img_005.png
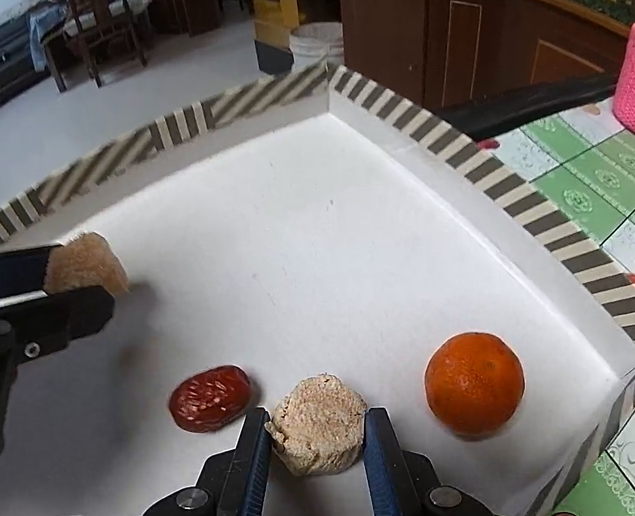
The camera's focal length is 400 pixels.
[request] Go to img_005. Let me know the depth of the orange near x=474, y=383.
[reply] 4.3 inches.
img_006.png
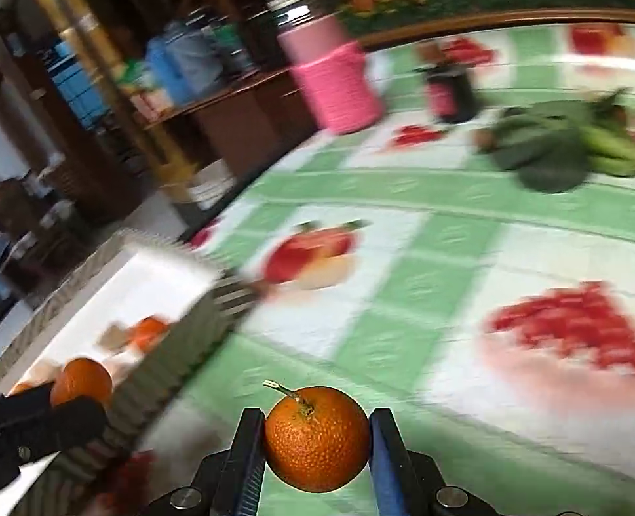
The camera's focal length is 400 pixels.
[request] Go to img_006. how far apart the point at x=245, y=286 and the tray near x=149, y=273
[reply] 6.0 inches.
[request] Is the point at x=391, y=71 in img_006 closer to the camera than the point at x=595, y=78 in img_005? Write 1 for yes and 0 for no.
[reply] 0
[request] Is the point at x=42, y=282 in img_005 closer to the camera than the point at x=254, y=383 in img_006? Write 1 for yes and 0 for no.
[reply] 1
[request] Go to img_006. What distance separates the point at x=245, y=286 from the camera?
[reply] 10.9 inches.
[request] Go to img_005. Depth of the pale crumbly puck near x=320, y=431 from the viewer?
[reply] 4.3 inches.
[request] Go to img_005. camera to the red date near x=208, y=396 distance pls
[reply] 4.7 inches.
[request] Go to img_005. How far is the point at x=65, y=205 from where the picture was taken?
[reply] 7.2 inches.
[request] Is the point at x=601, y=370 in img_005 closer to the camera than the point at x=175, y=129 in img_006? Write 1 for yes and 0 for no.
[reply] 1
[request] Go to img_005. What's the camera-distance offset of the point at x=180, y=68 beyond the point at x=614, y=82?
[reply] 82.8 inches.
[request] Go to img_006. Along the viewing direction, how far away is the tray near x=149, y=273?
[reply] 14.8 inches.
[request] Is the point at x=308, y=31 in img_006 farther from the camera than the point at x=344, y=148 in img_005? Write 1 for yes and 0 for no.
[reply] 1
